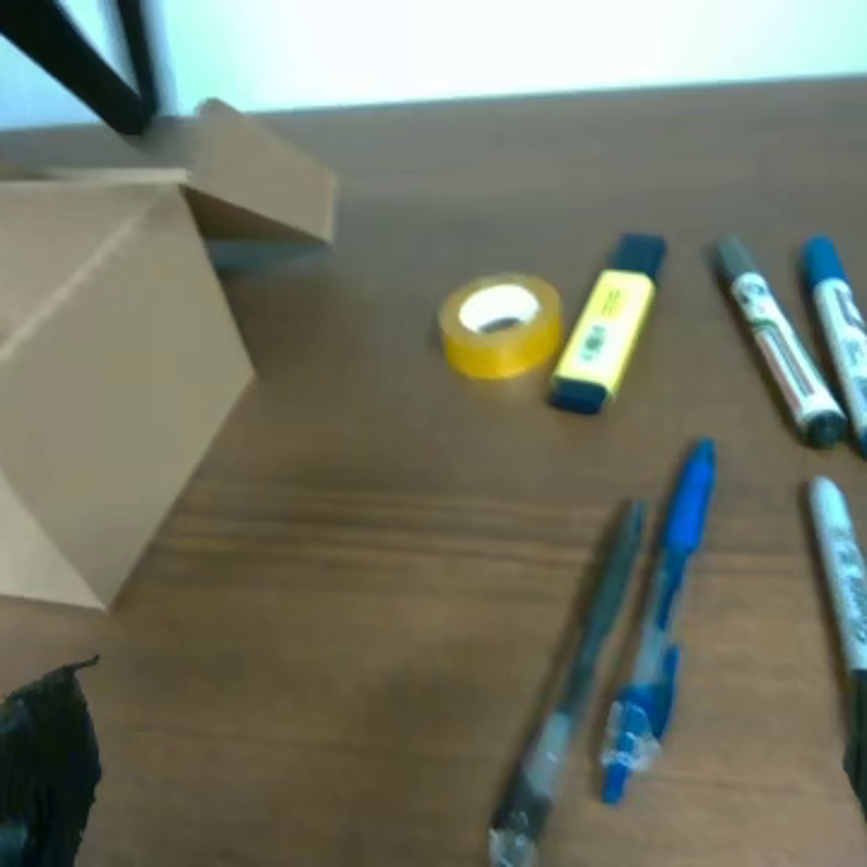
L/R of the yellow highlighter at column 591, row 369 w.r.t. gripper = right
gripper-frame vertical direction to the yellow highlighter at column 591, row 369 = down
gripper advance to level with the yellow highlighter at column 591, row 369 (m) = 0.238
